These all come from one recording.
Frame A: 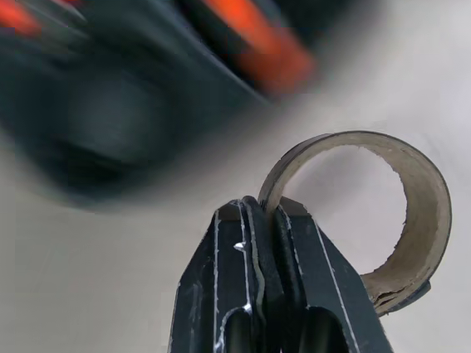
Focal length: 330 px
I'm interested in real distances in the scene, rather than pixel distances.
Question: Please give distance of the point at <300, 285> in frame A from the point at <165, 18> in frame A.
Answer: 10.8 centimetres

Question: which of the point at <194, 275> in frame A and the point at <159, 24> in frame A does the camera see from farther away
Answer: the point at <159, 24> in frame A

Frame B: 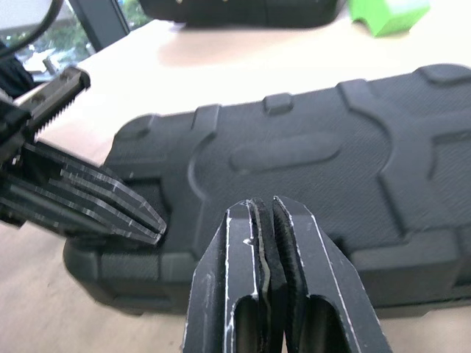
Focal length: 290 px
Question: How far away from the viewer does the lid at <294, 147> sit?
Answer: 15.4 centimetres

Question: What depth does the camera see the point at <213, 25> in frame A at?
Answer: 12.2 centimetres

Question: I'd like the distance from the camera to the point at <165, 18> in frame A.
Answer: 12.3 centimetres

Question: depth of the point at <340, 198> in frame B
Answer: 12.3 centimetres

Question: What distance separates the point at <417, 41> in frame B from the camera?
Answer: 31.7 centimetres

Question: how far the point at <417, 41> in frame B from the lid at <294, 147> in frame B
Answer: 27.2 centimetres

